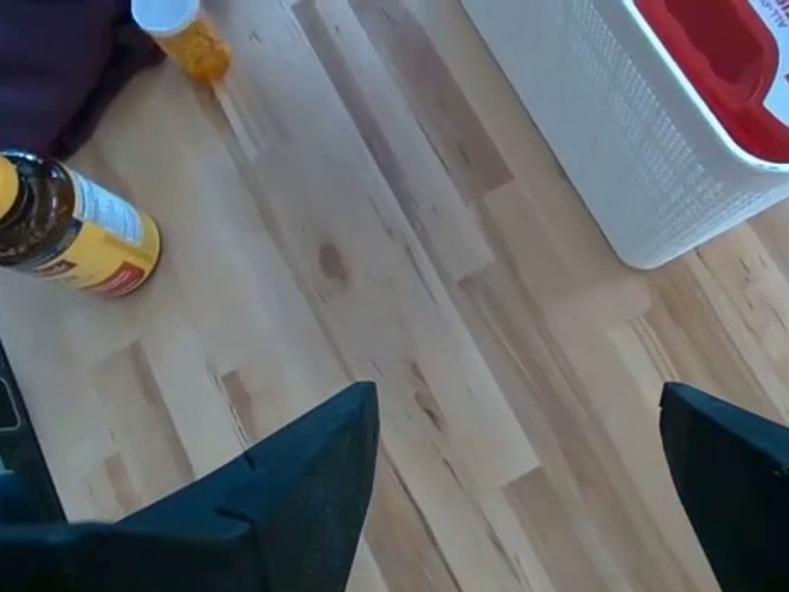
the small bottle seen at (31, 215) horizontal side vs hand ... left
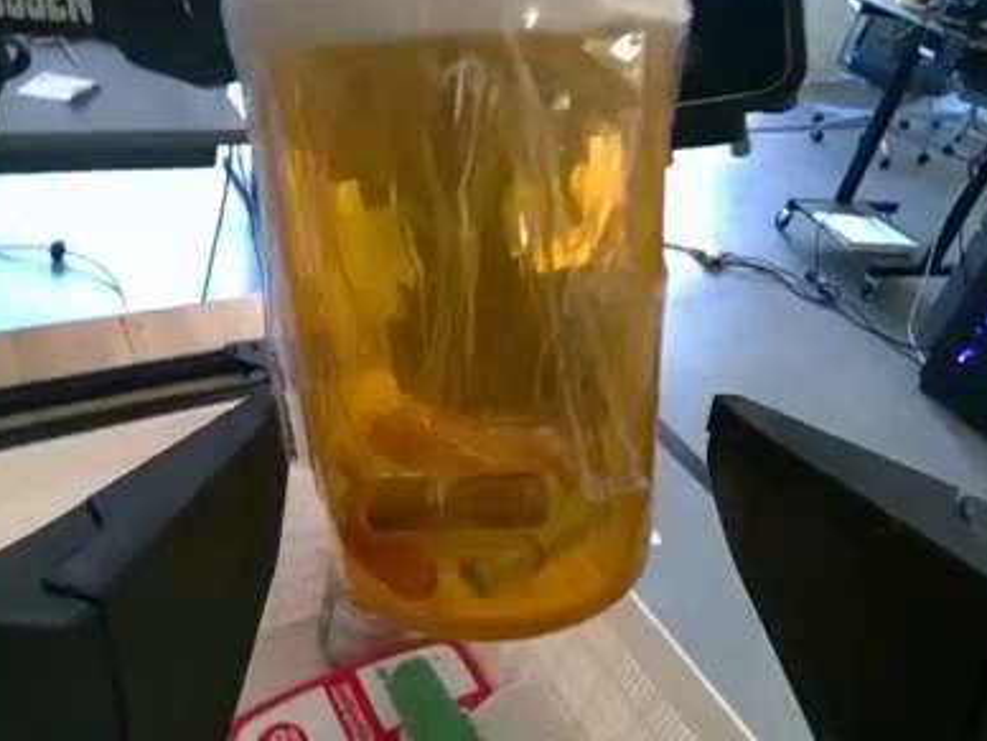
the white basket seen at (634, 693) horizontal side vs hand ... right
